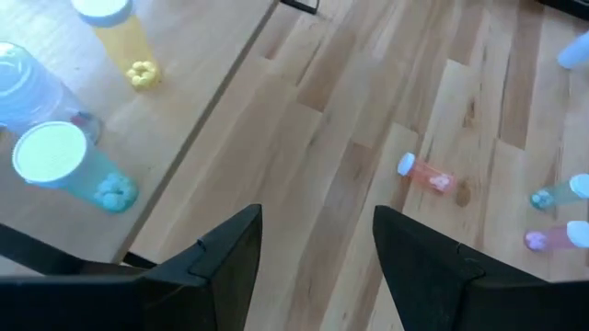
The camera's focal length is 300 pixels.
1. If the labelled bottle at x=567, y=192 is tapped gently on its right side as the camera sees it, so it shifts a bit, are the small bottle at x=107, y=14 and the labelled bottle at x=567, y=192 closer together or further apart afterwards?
closer together
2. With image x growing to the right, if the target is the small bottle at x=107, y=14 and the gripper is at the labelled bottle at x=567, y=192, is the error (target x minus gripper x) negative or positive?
negative
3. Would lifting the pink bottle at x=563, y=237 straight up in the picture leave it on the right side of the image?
yes
